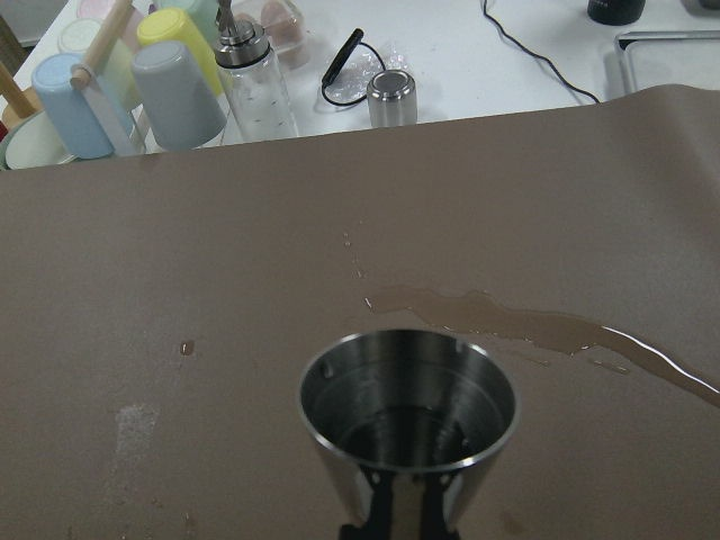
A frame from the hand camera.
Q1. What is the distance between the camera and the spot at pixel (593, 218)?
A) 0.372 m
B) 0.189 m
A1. A) 0.372 m

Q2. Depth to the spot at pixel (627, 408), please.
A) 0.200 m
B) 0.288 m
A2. B) 0.288 m

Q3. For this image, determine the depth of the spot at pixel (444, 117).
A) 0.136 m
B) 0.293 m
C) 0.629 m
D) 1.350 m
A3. C) 0.629 m

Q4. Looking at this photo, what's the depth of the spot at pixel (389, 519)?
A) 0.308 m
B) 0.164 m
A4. B) 0.164 m

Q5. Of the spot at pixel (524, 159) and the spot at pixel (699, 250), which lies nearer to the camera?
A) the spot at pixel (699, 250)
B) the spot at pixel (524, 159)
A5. A) the spot at pixel (699, 250)

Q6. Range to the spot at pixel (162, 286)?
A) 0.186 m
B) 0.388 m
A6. B) 0.388 m

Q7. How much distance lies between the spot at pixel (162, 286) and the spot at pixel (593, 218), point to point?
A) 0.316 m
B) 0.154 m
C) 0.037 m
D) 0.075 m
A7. A) 0.316 m

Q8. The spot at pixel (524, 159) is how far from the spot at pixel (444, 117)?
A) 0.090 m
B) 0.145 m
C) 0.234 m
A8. C) 0.234 m

